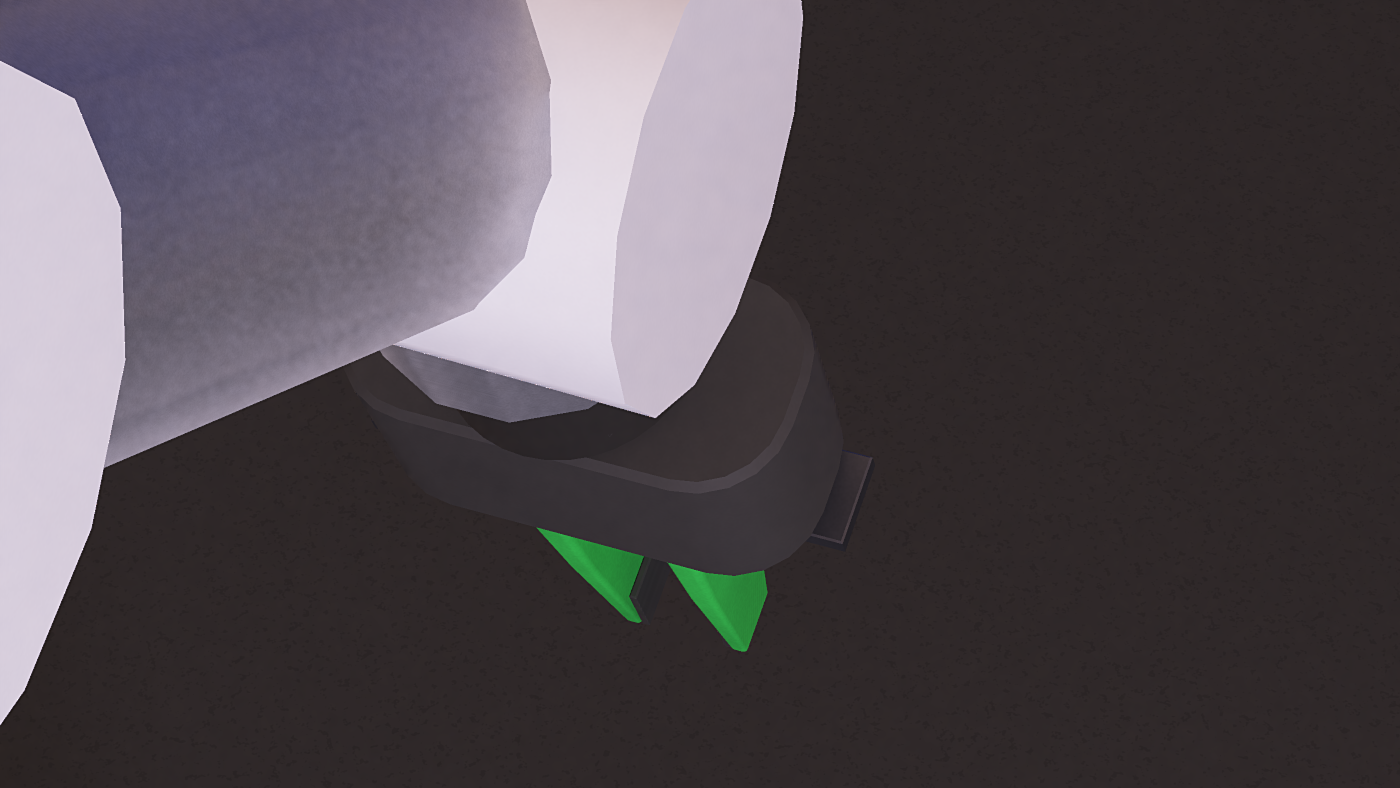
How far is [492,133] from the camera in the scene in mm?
608

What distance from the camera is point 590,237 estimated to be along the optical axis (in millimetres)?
635

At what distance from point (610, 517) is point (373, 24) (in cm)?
25.1

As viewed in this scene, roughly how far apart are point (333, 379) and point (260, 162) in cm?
73.8

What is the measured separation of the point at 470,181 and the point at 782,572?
0.597m

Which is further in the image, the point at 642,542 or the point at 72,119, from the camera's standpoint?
the point at 642,542

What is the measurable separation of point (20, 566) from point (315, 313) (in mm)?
127

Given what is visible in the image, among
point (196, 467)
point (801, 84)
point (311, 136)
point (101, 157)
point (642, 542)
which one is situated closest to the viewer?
point (101, 157)

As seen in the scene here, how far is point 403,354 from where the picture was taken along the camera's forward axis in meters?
0.727

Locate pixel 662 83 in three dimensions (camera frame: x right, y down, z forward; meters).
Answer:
(-0.007, -0.057, 0.634)

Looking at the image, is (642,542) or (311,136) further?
(642,542)

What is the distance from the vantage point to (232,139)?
51.4 centimetres

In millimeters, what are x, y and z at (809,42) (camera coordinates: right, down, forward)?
(44, -142, 1386)

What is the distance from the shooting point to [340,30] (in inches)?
22.22

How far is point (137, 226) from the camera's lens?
481mm

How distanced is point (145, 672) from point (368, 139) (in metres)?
0.628

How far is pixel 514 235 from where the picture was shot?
2.069 ft

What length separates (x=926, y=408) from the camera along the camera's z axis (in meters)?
1.238

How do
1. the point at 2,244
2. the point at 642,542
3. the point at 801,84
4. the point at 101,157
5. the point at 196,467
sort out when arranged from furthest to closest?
the point at 801,84
the point at 196,467
the point at 642,542
the point at 101,157
the point at 2,244

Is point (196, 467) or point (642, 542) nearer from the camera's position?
point (642, 542)

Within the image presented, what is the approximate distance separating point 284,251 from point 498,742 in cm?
62.0

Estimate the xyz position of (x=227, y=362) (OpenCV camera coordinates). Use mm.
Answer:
(-72, -5, 522)

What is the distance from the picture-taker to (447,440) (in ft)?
2.616
